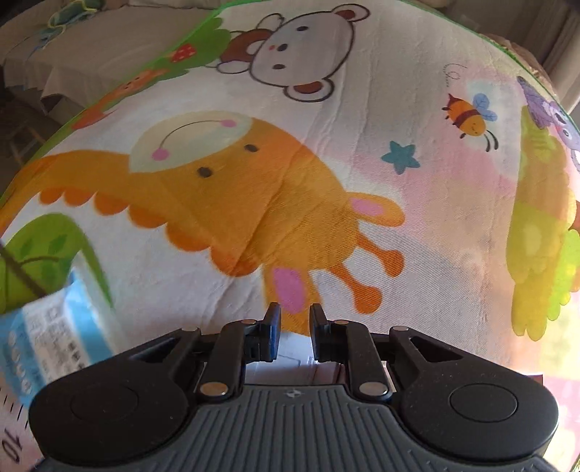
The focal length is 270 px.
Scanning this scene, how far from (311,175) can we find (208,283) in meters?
0.150

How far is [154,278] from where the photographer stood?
176 millimetres

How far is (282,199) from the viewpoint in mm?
242

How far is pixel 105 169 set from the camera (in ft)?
0.685

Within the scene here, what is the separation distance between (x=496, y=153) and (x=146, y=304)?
380 millimetres

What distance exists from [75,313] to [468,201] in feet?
1.213

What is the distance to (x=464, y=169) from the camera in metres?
0.260

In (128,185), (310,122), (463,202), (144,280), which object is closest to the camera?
(144,280)

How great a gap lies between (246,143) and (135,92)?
279mm

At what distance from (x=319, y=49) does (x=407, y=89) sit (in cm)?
15.8

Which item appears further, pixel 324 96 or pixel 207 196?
pixel 324 96

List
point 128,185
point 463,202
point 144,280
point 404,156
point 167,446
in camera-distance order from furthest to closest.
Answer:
1. point 404,156
2. point 463,202
3. point 128,185
4. point 144,280
5. point 167,446

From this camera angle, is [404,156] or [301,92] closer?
[404,156]

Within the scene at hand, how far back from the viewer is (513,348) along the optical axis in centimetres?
21.3

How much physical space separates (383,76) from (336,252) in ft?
0.831

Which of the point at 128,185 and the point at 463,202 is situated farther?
the point at 463,202

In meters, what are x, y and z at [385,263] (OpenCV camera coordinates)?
(0.082, 0.017, 0.234)

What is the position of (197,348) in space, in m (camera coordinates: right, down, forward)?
(-0.031, 0.034, 0.080)

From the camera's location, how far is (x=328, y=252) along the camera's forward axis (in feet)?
0.740

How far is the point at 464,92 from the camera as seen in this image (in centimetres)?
24.5

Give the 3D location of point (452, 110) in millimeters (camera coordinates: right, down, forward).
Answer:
(192, -162, 256)

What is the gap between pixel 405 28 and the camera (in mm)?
272

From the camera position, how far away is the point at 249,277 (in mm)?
197
